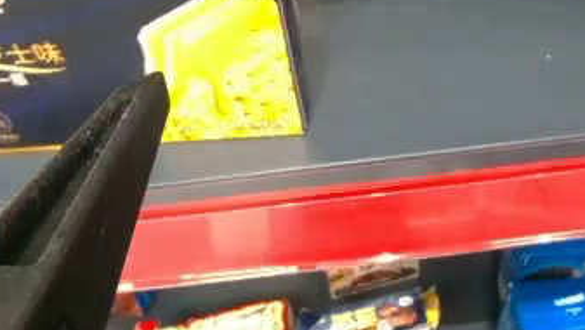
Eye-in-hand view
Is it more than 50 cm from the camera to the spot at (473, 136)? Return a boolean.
False
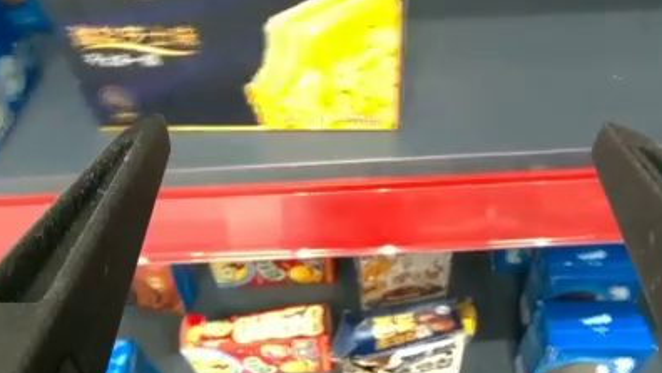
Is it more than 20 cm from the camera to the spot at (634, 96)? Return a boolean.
True
